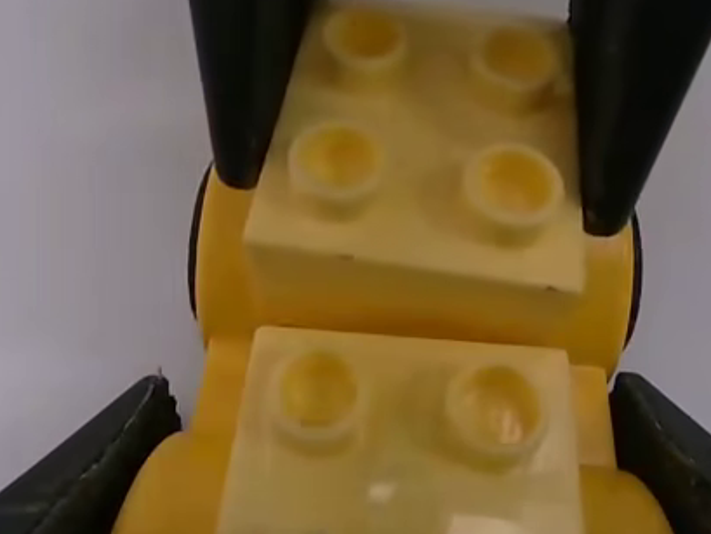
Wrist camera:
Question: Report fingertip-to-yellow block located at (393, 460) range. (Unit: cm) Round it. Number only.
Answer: 4

